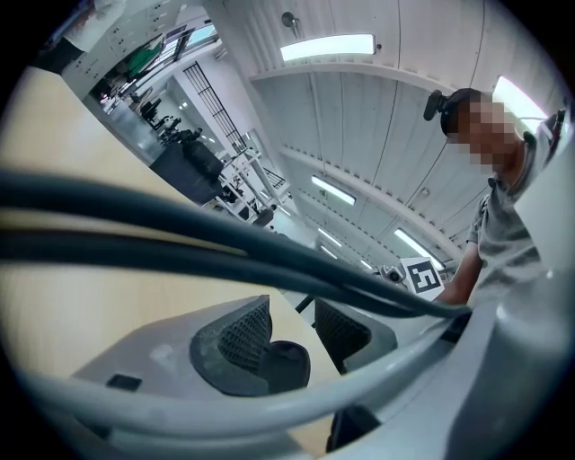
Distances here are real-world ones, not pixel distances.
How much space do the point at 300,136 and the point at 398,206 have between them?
2.478 m

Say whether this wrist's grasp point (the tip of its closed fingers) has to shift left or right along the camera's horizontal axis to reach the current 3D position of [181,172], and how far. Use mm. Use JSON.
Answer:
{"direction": "left", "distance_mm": 769}

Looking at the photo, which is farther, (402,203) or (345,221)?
(345,221)

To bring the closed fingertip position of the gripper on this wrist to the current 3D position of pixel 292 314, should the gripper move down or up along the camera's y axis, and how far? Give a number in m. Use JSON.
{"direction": "down", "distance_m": 0.253}

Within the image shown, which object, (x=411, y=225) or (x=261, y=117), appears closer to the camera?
(x=411, y=225)

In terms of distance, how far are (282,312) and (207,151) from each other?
1134 millimetres

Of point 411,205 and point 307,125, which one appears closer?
point 411,205

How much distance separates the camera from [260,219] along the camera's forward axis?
3.698 m

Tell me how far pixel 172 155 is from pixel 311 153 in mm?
2882

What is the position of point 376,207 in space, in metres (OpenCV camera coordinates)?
(1.880, -0.442, 2.658)

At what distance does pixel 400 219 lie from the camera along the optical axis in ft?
7.680

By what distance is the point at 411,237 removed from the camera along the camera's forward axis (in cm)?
197.2

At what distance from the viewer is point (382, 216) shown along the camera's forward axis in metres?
2.734

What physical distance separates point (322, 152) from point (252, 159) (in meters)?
1.501

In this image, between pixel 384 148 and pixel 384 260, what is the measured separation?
366.6cm

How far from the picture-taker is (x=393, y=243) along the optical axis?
3.030 meters

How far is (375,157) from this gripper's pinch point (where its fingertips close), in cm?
250.4

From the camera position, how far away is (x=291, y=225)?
552.3 cm

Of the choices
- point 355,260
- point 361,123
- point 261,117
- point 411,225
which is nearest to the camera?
point 361,123

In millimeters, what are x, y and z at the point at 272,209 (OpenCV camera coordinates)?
(-502, -513, 3720)

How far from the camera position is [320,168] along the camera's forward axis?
2.845 m

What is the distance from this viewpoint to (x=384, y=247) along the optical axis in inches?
137.37

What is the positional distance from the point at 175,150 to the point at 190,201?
0.584 m

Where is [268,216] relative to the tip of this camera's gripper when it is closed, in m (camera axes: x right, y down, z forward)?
(-0.638, -0.368, 3.632)

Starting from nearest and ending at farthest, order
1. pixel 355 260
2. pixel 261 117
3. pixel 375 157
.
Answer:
pixel 375 157 → pixel 261 117 → pixel 355 260

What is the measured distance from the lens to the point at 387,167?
1789 mm

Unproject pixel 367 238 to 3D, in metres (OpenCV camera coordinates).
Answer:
(2.333, 0.314, 3.776)
